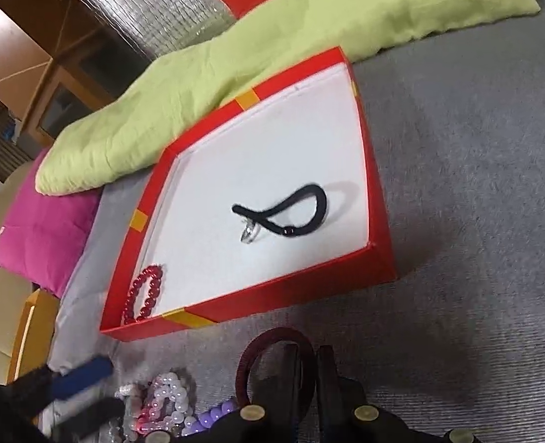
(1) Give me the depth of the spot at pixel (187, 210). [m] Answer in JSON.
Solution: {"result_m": 0.306}
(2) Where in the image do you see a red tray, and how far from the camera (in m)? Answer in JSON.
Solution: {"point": [289, 294], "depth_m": 0.150}
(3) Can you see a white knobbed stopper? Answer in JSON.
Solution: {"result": false}
